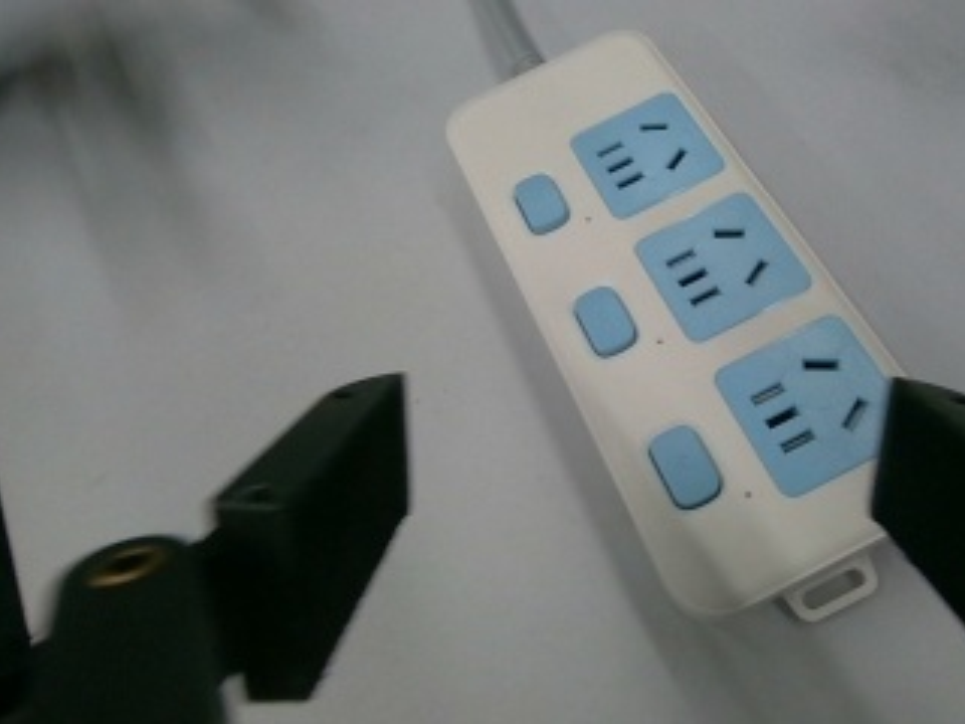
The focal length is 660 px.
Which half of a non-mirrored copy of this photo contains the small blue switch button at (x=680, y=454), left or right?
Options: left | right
right
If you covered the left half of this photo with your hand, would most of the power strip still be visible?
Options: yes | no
yes
